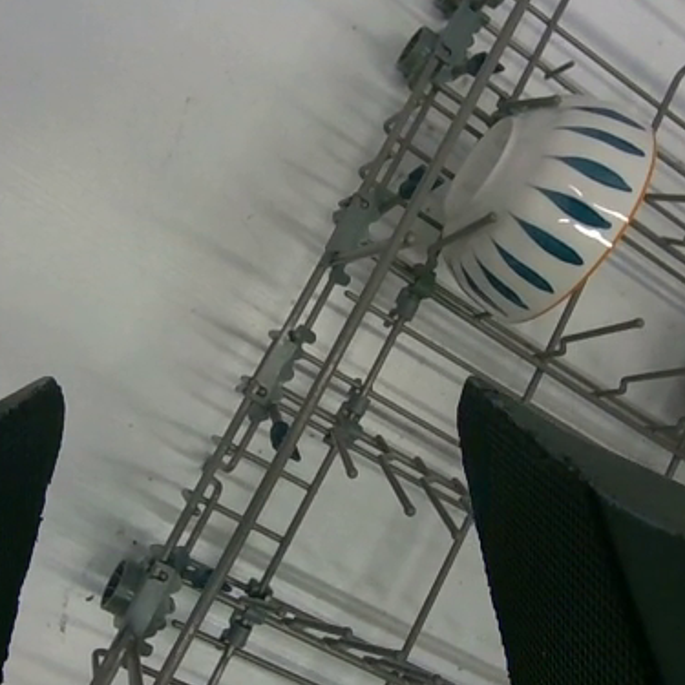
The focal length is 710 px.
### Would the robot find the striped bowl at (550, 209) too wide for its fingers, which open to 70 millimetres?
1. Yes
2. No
1

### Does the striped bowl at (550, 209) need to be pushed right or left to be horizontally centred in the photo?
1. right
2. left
2

